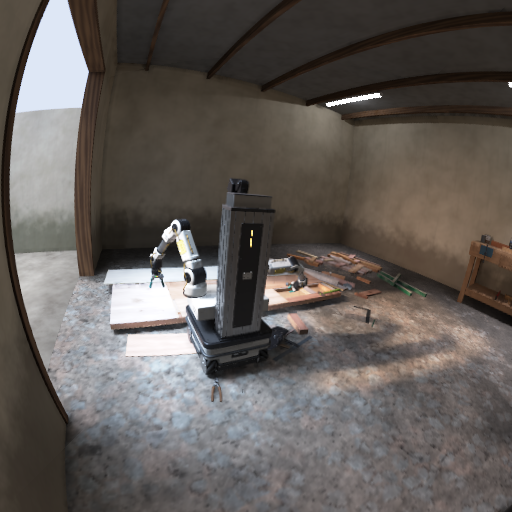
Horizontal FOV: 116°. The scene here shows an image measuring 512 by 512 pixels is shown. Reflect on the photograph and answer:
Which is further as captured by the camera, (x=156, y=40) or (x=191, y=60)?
(x=191, y=60)

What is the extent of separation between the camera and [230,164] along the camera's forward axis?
3.698 m

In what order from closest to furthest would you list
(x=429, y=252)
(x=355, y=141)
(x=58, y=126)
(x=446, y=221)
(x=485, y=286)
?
(x=58, y=126) → (x=485, y=286) → (x=446, y=221) → (x=429, y=252) → (x=355, y=141)

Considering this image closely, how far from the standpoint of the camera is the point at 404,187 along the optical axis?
378.8 centimetres

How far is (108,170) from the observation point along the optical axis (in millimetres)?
2896

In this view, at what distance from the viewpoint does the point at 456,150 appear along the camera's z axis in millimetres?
2810

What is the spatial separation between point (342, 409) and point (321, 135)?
4497 millimetres

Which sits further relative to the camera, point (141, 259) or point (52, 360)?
point (141, 259)

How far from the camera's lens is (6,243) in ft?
1.653

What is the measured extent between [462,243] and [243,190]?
11.856 feet

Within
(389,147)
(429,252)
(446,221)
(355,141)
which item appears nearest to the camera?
(446,221)

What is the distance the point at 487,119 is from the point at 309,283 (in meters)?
3.665

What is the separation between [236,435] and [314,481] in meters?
0.394

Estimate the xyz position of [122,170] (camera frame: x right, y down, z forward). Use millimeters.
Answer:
(-1817, -1164, 2991)

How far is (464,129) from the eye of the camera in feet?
8.539

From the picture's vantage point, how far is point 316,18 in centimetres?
153.6

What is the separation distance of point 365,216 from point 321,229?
0.931 m

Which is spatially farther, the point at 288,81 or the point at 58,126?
the point at 288,81

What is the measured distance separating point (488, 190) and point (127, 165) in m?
5.106

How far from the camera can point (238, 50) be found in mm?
2194

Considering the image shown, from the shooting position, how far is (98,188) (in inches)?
105.18

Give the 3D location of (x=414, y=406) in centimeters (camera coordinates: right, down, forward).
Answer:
(89.3, 84.8, 105.7)

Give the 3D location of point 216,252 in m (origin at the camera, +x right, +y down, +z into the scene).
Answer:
(-0.567, -0.050, 3.614)
